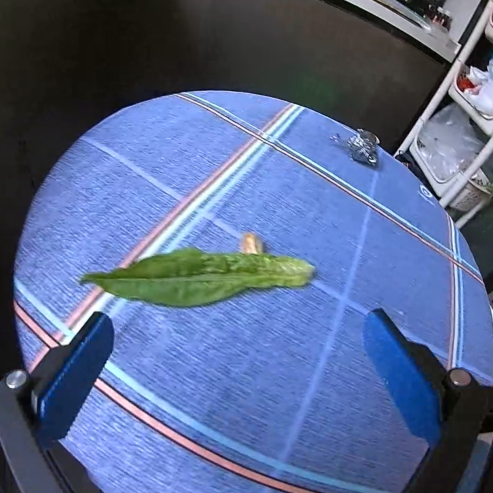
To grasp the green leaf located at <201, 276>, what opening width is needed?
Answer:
4.6cm.
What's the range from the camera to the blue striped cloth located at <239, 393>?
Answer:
19.0cm.
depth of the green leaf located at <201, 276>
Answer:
23.5cm.
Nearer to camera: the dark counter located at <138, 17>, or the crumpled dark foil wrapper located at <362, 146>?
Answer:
The crumpled dark foil wrapper.
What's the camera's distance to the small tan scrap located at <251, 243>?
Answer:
26.3cm.
